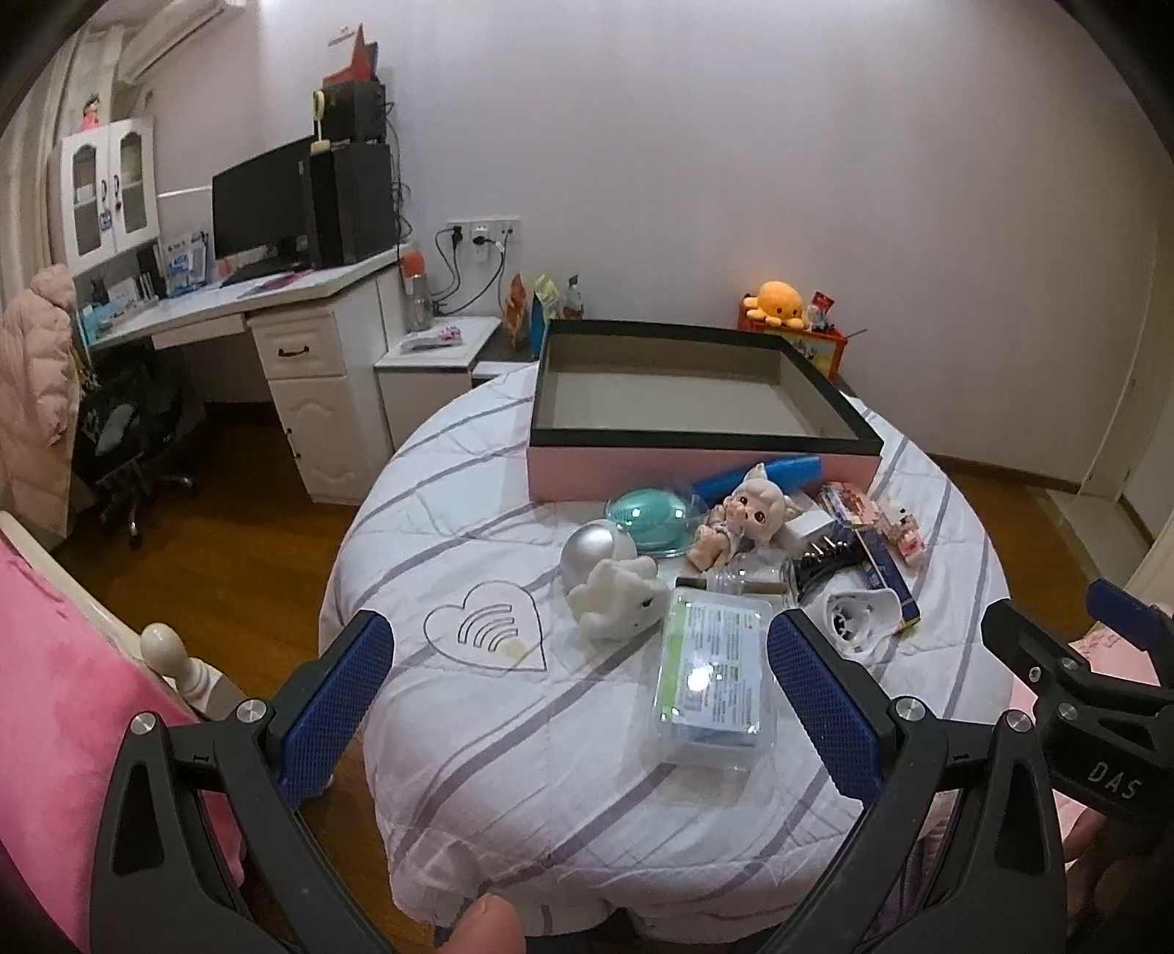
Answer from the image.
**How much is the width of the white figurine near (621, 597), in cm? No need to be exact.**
I'd put it at 5 cm.

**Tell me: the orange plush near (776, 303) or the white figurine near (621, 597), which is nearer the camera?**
the white figurine

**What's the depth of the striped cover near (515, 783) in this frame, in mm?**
Somewhere near 172 mm.

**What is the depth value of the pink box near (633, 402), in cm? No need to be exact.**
It's 44 cm away.

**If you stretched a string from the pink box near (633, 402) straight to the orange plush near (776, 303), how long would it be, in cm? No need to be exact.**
About 99 cm apart.

